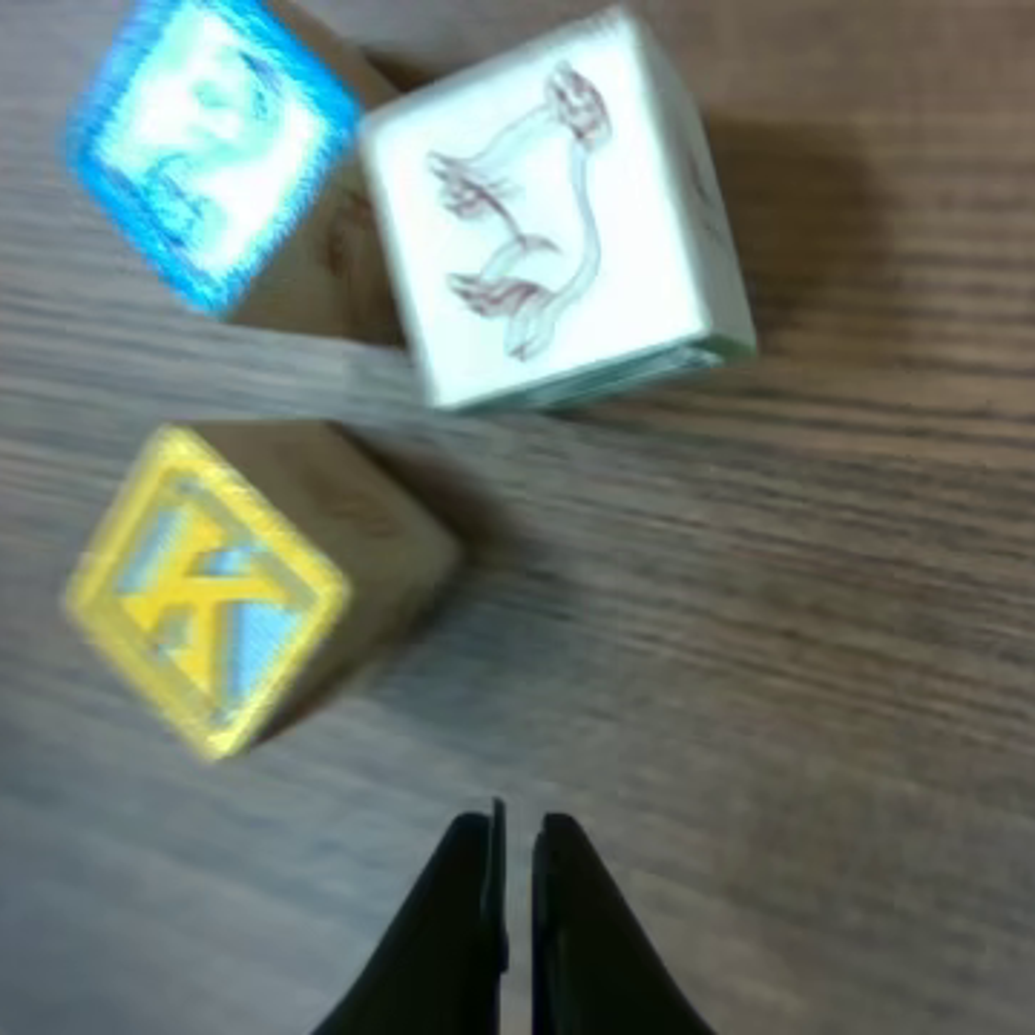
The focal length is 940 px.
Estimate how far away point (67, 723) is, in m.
0.157
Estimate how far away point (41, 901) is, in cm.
16.4
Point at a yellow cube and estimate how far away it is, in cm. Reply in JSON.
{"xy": [268, 559], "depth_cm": 10.2}
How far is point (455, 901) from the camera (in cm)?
7.2
